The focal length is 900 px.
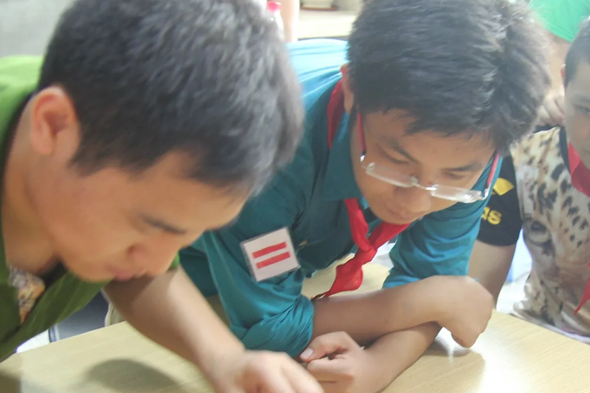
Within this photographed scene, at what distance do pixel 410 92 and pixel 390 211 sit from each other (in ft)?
0.63

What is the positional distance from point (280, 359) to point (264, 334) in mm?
198

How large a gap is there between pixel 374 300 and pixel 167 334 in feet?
1.13

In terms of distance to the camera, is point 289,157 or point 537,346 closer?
point 289,157

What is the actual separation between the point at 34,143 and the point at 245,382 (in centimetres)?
41

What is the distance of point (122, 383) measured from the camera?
130 cm

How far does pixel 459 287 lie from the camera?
4.76 feet

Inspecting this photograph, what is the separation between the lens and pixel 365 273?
1.75 metres

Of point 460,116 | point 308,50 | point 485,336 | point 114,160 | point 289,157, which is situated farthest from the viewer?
point 308,50

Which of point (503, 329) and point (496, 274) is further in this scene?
point (496, 274)

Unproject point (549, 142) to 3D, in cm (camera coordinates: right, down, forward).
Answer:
(57, -12, 198)

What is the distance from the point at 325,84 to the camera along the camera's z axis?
5.10 feet

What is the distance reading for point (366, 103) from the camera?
4.42ft

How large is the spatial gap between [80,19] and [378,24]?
0.55m

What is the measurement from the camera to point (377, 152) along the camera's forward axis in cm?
133

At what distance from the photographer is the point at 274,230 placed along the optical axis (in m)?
1.41

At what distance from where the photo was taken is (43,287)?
1145 mm

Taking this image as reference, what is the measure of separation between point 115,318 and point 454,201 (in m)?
0.82

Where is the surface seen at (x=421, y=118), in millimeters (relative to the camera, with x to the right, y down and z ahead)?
(179, -109, 1273)

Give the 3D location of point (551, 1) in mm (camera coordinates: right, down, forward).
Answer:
(677, -515, 2367)

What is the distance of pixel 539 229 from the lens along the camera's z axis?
198 cm

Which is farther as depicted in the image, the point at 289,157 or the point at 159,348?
the point at 159,348

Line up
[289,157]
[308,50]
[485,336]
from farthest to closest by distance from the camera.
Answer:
[308,50] → [485,336] → [289,157]
